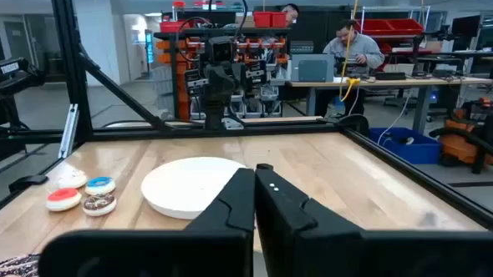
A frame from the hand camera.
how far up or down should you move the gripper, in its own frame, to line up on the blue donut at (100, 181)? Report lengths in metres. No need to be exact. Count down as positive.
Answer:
0.20
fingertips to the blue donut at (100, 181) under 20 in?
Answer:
yes
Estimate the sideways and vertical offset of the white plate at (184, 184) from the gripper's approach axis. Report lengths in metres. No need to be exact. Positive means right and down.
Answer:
(-0.09, 0.21)
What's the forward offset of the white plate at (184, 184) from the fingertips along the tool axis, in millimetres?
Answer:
324
